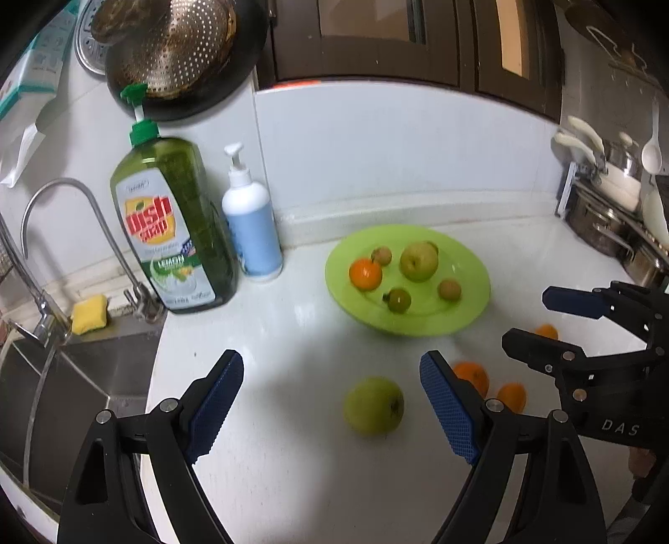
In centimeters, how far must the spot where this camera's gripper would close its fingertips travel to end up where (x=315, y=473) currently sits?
12.5

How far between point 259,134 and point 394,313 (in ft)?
0.95

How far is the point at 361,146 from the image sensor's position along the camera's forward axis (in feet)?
1.11

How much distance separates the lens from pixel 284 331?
0.932 ft

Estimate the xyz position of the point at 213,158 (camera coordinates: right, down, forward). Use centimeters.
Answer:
(-16.5, -17.5, 30.2)

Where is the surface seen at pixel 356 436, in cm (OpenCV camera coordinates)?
(2.2, 13.0, 19.1)

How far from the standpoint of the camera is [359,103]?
29.5 centimetres

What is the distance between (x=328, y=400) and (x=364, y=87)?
15.25 inches

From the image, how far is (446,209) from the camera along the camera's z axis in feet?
1.39

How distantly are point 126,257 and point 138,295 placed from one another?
111mm

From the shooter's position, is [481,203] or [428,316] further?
[481,203]

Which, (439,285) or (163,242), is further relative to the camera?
(439,285)

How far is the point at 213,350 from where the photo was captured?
26.8 centimetres

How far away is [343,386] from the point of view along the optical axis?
230 mm

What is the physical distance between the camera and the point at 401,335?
26.8cm

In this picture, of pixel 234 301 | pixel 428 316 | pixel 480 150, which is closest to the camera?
pixel 428 316

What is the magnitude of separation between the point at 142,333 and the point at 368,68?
552 millimetres

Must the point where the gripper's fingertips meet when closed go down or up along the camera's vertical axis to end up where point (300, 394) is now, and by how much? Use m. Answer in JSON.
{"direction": "down", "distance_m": 0.069}

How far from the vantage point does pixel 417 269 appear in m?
0.30

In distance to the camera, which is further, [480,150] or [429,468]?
[480,150]

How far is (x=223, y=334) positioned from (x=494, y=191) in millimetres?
555

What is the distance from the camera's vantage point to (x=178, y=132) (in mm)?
261

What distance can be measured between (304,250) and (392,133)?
0.758 feet

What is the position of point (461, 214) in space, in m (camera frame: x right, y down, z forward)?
(0.251, -0.134, 0.435)

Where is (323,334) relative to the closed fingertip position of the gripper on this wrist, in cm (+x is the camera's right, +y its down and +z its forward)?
(-0.8, 2.1, 14.8)

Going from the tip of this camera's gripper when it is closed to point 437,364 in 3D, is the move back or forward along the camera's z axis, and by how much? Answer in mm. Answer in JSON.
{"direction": "back", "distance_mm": 35}

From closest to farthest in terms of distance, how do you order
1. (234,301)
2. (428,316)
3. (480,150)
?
(428,316) → (234,301) → (480,150)
